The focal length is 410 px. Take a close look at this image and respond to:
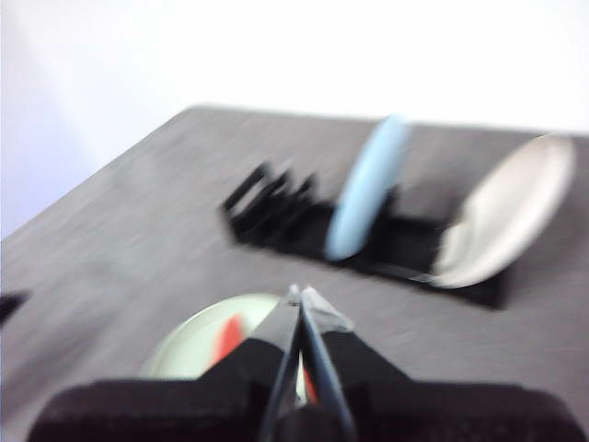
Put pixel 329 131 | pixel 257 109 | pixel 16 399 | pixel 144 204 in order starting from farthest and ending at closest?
1. pixel 257 109
2. pixel 329 131
3. pixel 144 204
4. pixel 16 399

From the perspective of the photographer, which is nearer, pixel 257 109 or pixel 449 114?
pixel 449 114

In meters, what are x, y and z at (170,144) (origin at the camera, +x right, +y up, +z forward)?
(-0.304, 0.175, 0.965)

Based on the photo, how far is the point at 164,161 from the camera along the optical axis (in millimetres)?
907

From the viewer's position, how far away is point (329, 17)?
0.782 m

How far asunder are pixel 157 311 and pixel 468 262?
414 millimetres

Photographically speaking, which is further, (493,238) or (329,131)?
(329,131)

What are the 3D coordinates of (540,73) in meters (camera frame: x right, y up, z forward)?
(0.390, 0.239, 0.680)

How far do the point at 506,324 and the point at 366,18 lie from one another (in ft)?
1.857

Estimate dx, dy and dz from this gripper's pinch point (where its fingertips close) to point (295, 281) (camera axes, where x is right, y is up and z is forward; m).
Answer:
(-0.008, -0.061, 0.449)

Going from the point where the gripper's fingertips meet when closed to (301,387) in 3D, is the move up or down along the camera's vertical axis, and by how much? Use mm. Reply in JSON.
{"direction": "down", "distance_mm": 77}

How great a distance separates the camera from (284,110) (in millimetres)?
976

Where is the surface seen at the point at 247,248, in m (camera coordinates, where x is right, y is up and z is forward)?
(-0.086, -0.045, 0.652)

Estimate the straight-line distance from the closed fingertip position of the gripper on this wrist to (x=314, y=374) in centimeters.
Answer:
3.4

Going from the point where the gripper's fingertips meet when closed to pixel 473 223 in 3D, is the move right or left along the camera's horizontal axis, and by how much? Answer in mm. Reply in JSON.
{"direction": "right", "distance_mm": 196}

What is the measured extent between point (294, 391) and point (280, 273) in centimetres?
48.8

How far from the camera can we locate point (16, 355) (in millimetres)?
567

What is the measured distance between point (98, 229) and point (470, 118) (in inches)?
28.20

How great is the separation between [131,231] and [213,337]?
0.302 meters

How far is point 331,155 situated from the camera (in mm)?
805

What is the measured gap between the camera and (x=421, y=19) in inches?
27.87

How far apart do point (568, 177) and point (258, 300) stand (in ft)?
1.654

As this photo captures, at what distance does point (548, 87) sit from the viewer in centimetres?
68.9

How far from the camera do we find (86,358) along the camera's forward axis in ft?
1.783

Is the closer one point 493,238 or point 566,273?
point 493,238

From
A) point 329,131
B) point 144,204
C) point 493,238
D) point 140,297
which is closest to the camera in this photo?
point 493,238

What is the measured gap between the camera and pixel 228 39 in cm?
91.8
